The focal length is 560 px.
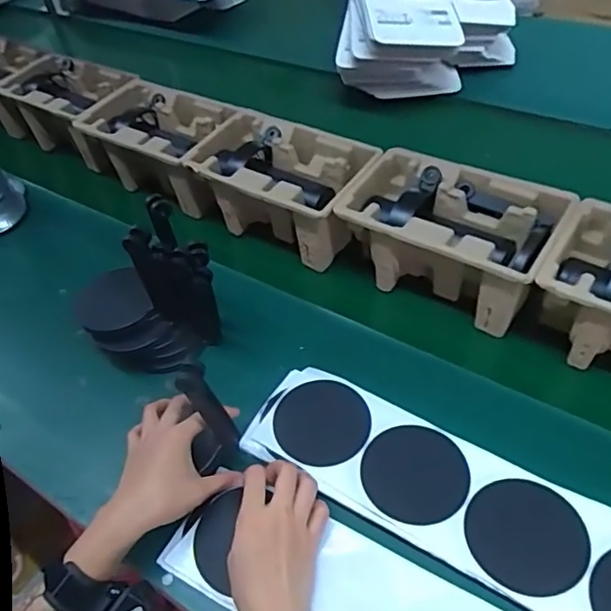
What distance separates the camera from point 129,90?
2.848 ft

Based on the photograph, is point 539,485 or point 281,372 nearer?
point 539,485

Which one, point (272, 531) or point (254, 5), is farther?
point (254, 5)

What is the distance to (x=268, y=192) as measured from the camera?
0.664 metres

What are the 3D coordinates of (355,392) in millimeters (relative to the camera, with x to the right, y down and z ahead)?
(49, 88, 564)

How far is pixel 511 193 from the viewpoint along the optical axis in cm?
64.5

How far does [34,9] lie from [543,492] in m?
1.575

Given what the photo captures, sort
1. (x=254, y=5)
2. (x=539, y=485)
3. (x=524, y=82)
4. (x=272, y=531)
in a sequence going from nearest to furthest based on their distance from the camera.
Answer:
(x=272, y=531) < (x=539, y=485) < (x=524, y=82) < (x=254, y=5)

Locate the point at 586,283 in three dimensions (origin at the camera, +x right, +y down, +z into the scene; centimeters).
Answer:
(25.7, -1.9, 53.7)

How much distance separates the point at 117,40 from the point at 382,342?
44.68 inches

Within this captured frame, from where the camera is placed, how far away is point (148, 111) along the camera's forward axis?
83.8 centimetres

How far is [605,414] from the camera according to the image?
58.6cm

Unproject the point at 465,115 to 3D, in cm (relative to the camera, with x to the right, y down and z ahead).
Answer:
(26.1, -31.2, 96.3)

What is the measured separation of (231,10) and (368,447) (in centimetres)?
117.3

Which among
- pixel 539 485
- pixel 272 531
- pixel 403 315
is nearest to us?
pixel 272 531

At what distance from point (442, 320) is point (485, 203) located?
5.53 inches

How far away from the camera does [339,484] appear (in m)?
0.509

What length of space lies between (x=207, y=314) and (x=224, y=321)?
0.183ft

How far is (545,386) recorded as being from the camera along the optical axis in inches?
24.23

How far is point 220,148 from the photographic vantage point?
764 mm

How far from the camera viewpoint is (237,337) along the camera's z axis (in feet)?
2.144

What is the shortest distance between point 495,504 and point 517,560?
0.046m

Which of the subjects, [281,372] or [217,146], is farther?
[217,146]
